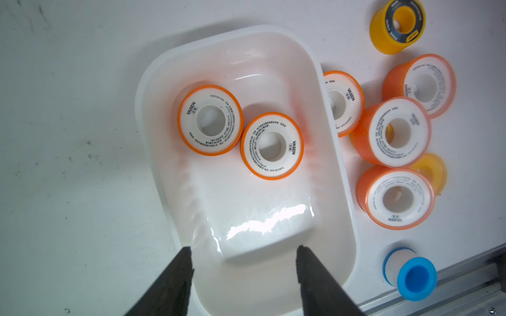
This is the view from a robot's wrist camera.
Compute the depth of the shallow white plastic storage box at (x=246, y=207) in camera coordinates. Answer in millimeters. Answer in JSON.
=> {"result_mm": 221}
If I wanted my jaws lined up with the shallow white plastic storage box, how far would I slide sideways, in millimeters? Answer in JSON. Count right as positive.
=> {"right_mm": -5}
